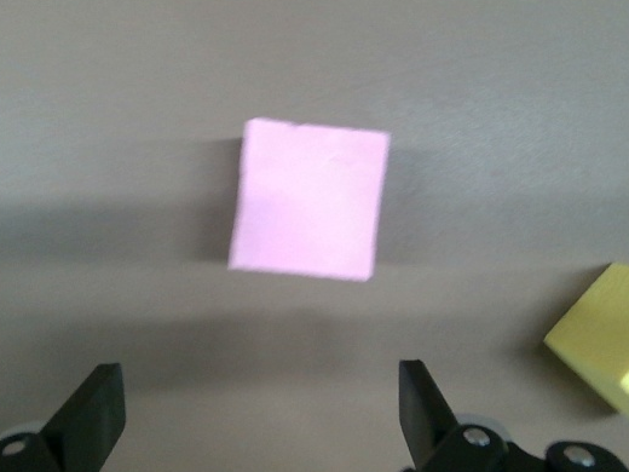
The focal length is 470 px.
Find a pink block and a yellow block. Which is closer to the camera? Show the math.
Pink block: at (311, 179), depth ≈ 19.9 cm
Yellow block: at (618, 337), depth ≈ 22.0 cm
Depths: 19.9 < 22.0
Answer: pink block
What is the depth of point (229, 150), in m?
0.26
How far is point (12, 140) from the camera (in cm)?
25.1
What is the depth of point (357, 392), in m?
0.26
